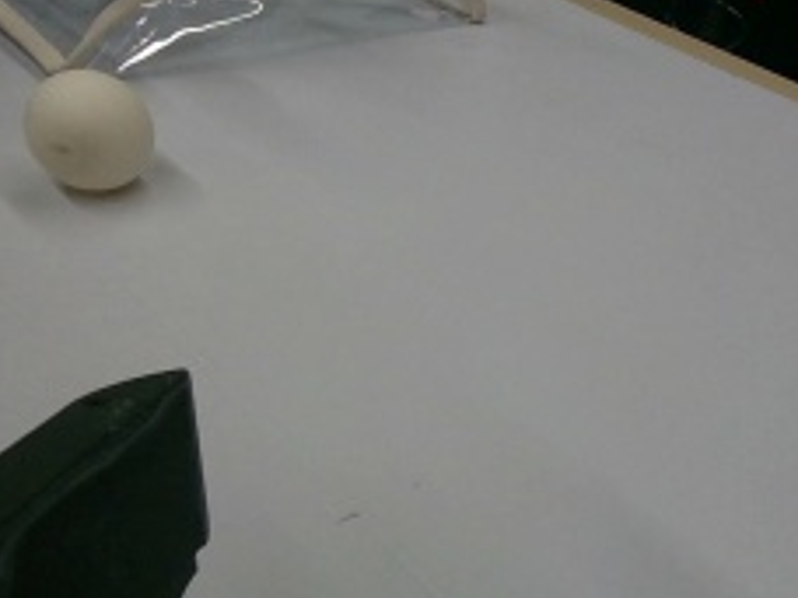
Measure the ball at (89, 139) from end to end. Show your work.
Real span ≈ 4.0 cm
Opposite edges: (89, 71), (89, 194)
Span in the image = 194 − 71 = 123 px
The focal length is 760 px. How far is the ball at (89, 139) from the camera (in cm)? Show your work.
Distance from the camera = focal length × real span ÷ span in the image = 760 × 4.0 ÷ 123 = 24.7 cm
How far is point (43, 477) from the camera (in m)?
0.063
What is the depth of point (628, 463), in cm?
20.9
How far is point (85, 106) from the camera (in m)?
0.244
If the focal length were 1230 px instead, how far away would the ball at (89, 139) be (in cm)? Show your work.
Distance from the camera = focal length × real span ÷ span in the image = 1230 × 4.0 ÷ 123 = 40.0 cm
